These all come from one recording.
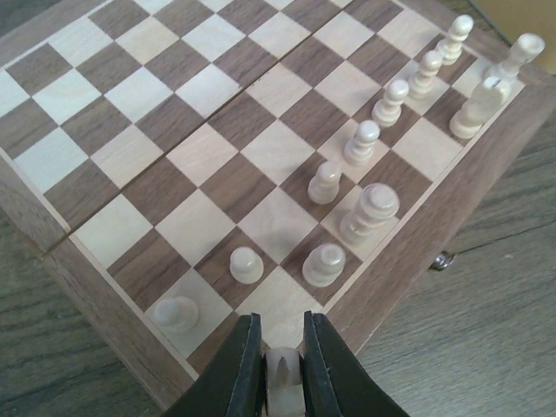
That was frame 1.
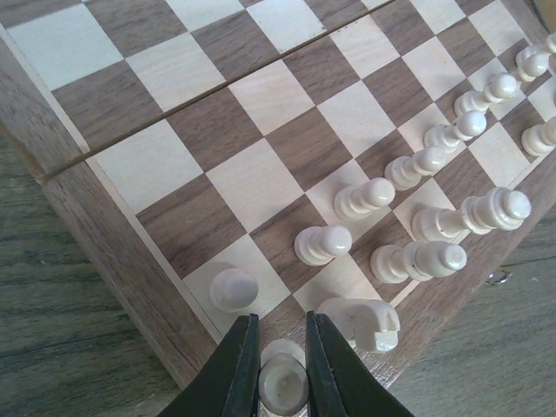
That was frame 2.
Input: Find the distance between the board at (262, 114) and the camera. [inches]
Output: ~5.9 inches
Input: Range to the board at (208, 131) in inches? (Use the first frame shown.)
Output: ~7.7 inches
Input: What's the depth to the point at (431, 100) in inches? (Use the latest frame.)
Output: ~7.0 inches
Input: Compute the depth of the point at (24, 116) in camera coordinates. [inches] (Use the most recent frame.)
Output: ~4.8 inches
